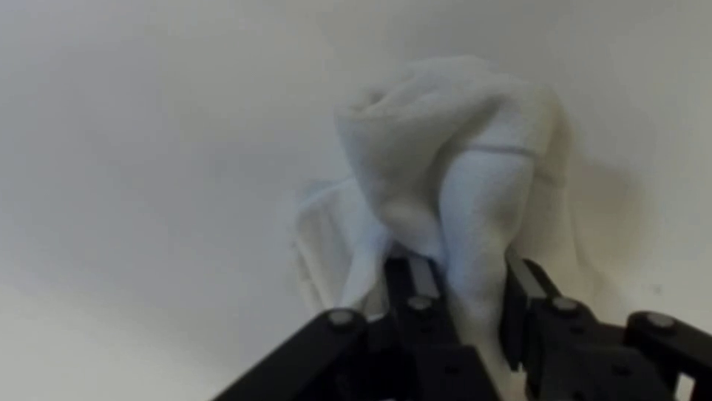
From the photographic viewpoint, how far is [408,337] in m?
0.114

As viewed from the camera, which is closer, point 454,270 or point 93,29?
point 454,270

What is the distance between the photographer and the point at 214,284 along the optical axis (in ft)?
0.604

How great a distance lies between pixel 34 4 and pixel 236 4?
62 millimetres

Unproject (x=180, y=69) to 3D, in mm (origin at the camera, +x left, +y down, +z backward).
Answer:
(56, -42, -176)

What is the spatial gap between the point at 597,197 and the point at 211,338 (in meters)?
0.141

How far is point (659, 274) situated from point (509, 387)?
87mm

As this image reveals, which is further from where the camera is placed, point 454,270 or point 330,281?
point 330,281

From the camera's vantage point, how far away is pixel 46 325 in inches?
7.19

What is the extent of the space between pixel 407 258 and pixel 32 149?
125 millimetres

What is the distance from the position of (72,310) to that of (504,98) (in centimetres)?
15.5

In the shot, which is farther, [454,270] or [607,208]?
[607,208]

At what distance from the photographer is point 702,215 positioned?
18.6 centimetres

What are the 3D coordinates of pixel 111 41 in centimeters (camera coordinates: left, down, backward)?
(7.7, -5.0, -17.4)

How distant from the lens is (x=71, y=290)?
0.182m

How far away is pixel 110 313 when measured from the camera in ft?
0.602

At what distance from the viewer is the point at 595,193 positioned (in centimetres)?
18.5

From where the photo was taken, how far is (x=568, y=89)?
0.596 ft

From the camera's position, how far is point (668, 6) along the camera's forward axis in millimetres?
180

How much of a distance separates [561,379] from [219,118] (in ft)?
0.420

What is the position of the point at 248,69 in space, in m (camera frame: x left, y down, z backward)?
(0.035, -0.042, -0.177)
